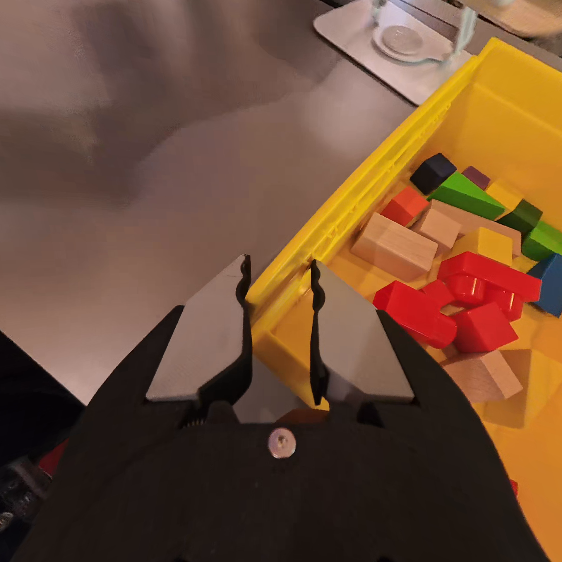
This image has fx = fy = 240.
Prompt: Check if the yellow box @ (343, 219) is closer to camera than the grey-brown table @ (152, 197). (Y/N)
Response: Y.

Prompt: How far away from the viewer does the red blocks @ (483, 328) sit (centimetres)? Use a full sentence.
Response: The z-distance from the camera to the red blocks @ (483, 328) is 17.4 cm.

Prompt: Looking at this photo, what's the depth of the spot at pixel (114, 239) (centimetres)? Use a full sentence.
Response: Seen from the camera, the spot at pixel (114, 239) lies at a depth of 20.4 cm.

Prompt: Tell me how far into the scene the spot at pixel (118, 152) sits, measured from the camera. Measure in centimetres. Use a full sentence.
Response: The spot at pixel (118, 152) lies at roughly 23.5 cm from the camera.

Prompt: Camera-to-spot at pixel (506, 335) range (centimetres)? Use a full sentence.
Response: In this image, the depth of the spot at pixel (506, 335) is roughly 17.3 cm.

